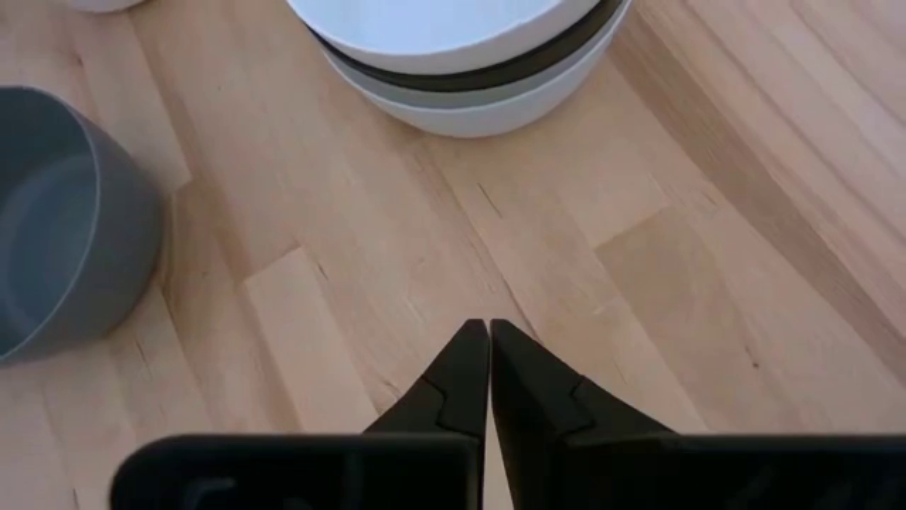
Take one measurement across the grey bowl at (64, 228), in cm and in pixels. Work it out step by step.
Actual size: about 12.0 cm
Opposite edges: (82, 115), (82, 340)
Size in pixels = 340 - 115 = 225 px
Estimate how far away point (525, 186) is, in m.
0.25
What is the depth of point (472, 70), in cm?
17.2
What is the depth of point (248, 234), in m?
0.27
